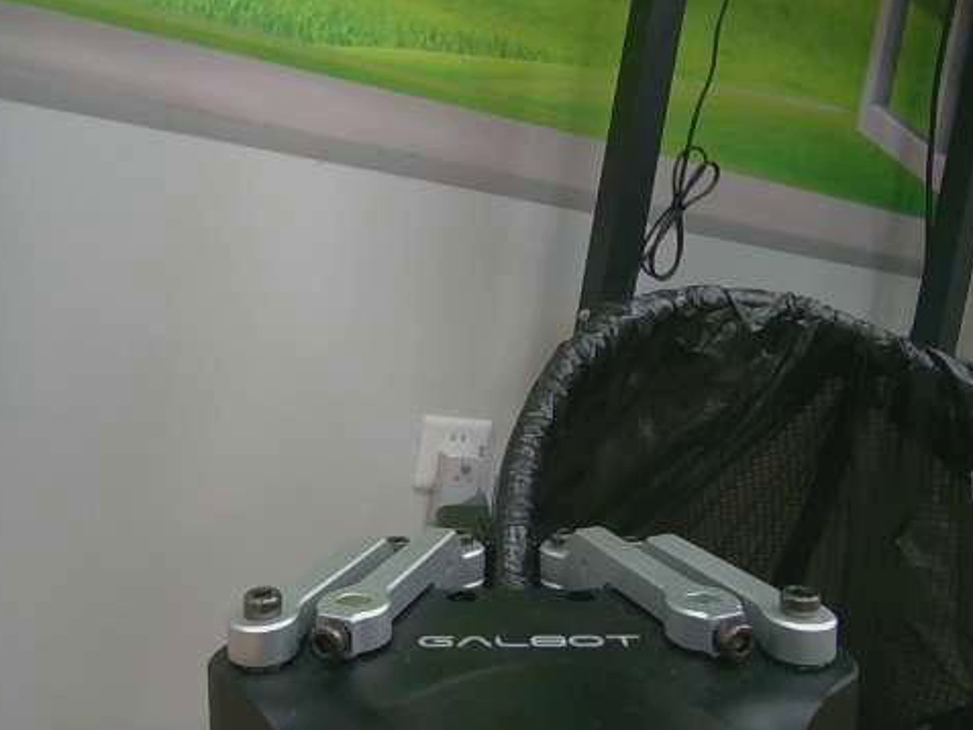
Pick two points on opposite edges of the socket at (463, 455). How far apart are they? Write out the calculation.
Actual size ≈ 8.0 cm
Edges: (419, 451), (488, 458)
Size in the image = sqrt((488 - 419)^2 + (458 - 451)^2) = 69 px
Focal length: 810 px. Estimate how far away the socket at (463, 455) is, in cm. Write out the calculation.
Depth = focal length * actual size / size in the image = 810 * 8.0 / 69 = 93.9 cm
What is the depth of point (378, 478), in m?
0.892
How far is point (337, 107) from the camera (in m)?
0.820
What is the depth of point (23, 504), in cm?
76.2
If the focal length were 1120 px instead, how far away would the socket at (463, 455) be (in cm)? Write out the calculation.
Depth = focal length * actual size / size in the image = 1120 * 8.0 / 69 = 129.9 cm
